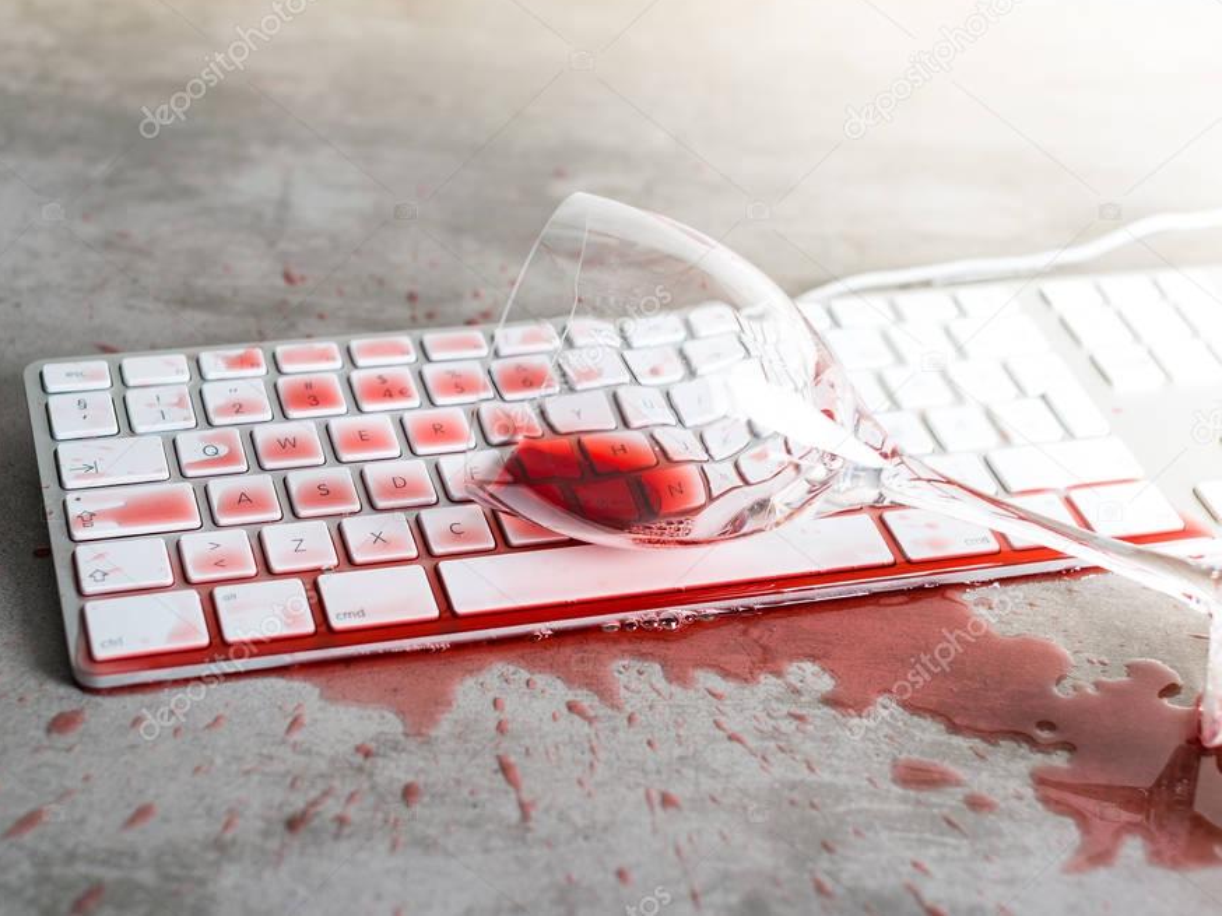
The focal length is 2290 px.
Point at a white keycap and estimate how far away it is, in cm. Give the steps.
Position in the image: (657, 567)
Opposite edges: (448, 588), (885, 544)
Span in pixels = √((885 - 448)² + (588 - 544)²) = 439 px
True span ≈ 10.5 cm
Depth = focal length × true span / span in pixels = 2290 × 10.5 / 439 = 54.8 cm
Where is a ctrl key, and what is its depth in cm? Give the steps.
Position in the image: (146, 624)
Opposite edges: (85, 631), (204, 620)
Span in pixels = √((204 - 85)² + (631 - 620)²) = 120 px
True span ≈ 2.7 cm
Depth = focal length × true span / span in pixels = 2290 × 2.7 / 120 = 51.5 cm
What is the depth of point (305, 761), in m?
0.500
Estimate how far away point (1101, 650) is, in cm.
55.3
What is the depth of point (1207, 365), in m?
0.644
